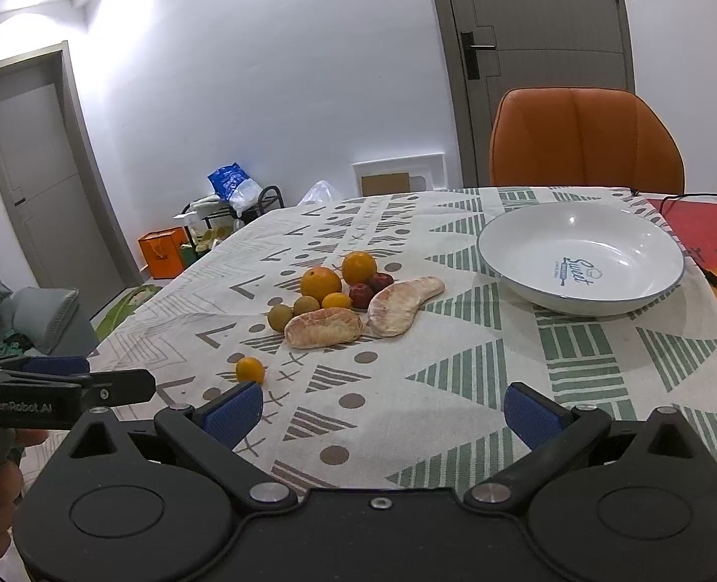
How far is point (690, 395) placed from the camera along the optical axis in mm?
176

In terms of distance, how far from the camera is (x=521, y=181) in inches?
27.88

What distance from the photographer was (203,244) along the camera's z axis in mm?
2181

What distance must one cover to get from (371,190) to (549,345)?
5.530 ft

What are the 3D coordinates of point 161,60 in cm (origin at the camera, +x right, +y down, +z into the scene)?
(-125.2, -142.3, 179.7)

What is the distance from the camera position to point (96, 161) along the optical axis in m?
2.146

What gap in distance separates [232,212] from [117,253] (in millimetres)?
1182

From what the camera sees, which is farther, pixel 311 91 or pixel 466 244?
pixel 311 91

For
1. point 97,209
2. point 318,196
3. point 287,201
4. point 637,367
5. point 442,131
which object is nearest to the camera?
point 637,367

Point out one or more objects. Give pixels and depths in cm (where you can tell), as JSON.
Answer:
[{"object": "white bowl", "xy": [523, 273]}, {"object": "orange chair", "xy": [586, 136], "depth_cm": 69.7}]

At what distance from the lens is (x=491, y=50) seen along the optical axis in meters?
1.357

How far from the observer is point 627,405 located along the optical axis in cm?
19.3

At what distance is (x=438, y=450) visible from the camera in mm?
209

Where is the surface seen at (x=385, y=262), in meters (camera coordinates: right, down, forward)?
(0.030, -0.032, 0.425)

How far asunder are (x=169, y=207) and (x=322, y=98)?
1.355m

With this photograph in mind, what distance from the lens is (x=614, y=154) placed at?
67.7 centimetres

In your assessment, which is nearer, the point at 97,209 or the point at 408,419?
the point at 408,419

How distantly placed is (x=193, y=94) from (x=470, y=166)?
163.5cm
